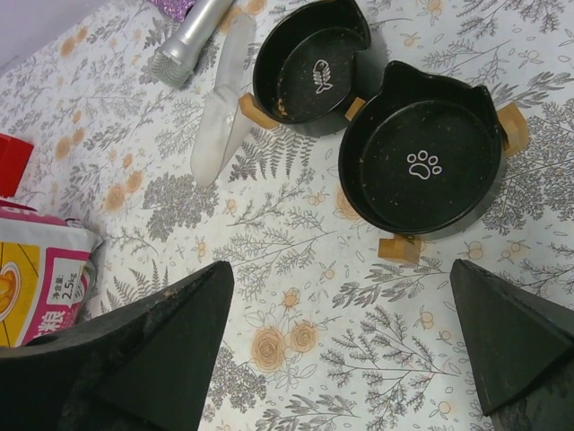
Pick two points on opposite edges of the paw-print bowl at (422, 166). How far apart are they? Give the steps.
Real size ≈ 13.2 cm
Edges: (345, 132), (502, 178)
Size in the image = √((502 − 345)² + (178 − 132)²) = 164 px
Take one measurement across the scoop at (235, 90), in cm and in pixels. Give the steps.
Real size ≈ 21.1 cm
Edges: (208, 185), (254, 24)
Size in the image = √((254 − 208)² + (185 − 24)²) = 167 px
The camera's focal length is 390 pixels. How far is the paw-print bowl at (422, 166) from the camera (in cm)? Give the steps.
Depth = focal length × real size ÷ size in the image = 390 × 13.2 ÷ 164 = 31.4 cm
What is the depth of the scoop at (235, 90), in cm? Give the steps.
Depth = focal length × real size ÷ size in the image = 390 × 21.1 ÷ 167 = 49.3 cm
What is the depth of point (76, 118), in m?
0.620
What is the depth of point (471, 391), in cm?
29.7
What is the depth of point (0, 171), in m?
0.638
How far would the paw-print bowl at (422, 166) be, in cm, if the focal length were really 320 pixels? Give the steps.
Depth = focal length × real size ÷ size in the image = 320 × 13.2 ÷ 164 = 25.8 cm
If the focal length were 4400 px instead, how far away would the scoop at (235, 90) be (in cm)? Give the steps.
Depth = focal length × real size ÷ size in the image = 4400 × 21.1 ÷ 167 = 555.9 cm
